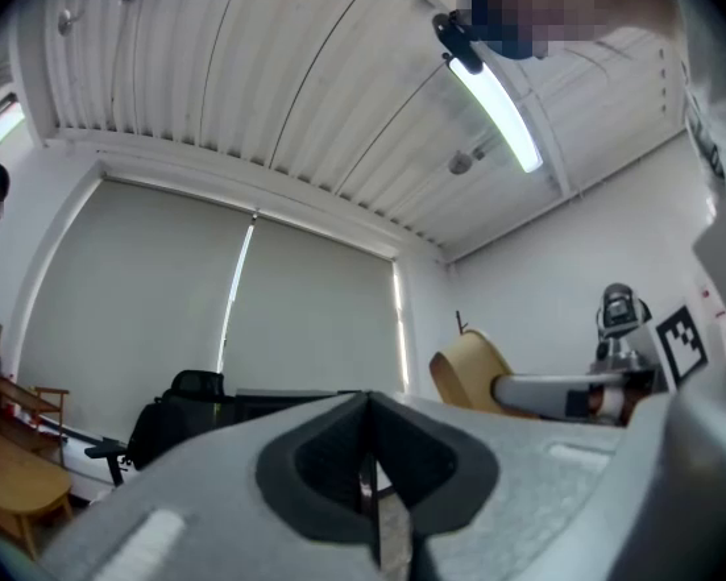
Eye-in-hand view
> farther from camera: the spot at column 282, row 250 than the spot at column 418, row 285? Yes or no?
no
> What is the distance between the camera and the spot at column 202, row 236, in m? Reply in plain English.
It's about 1.36 m away.
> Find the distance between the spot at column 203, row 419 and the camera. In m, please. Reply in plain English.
The spot at column 203, row 419 sits about 0.81 m away.
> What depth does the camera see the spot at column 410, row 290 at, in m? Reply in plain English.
Close to 2.26 m.
